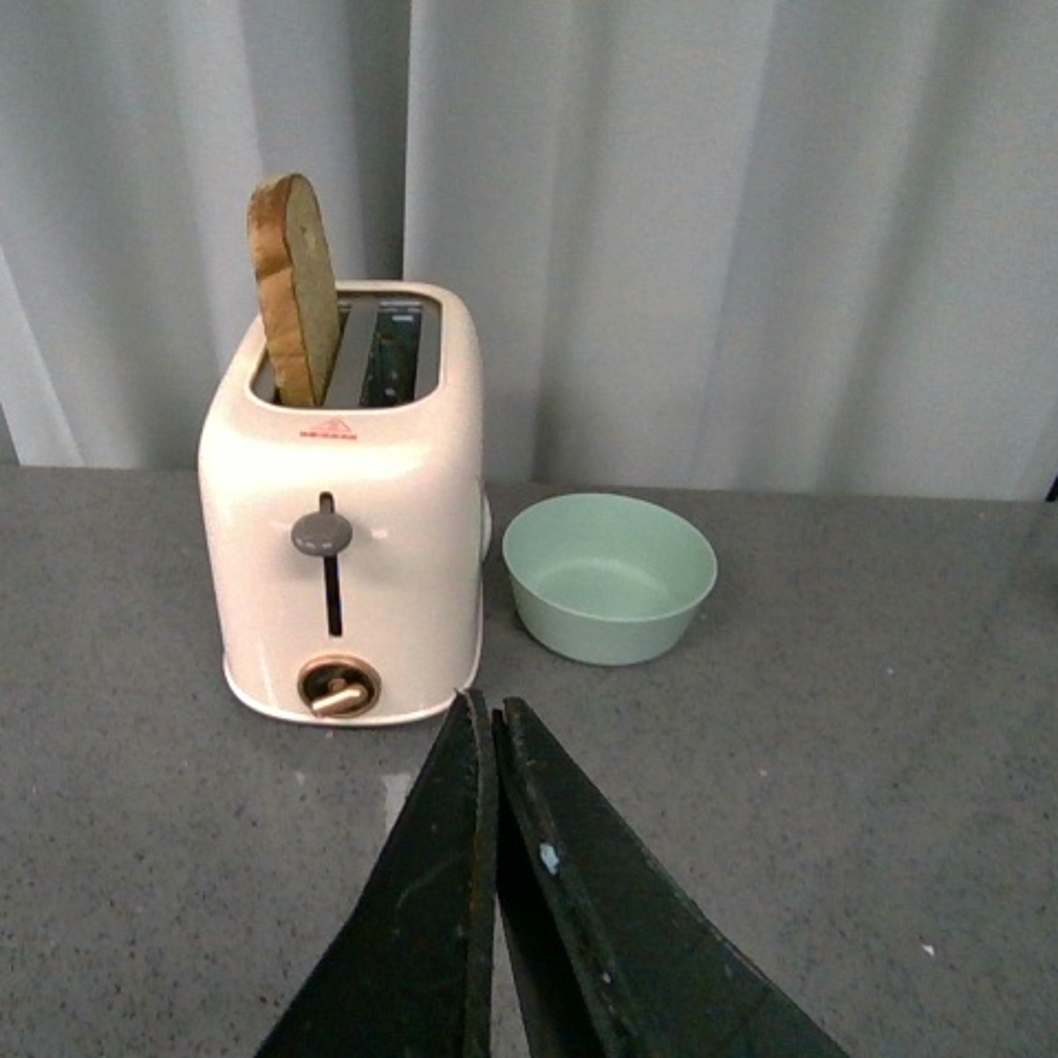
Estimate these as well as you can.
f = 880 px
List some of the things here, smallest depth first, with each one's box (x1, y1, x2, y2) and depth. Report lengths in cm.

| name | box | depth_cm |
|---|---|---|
| white toaster | [198, 282, 492, 725] | 35.0 |
| bread slice | [247, 174, 339, 408] | 38.9 |
| green bowl | [503, 494, 719, 666] | 55.6 |

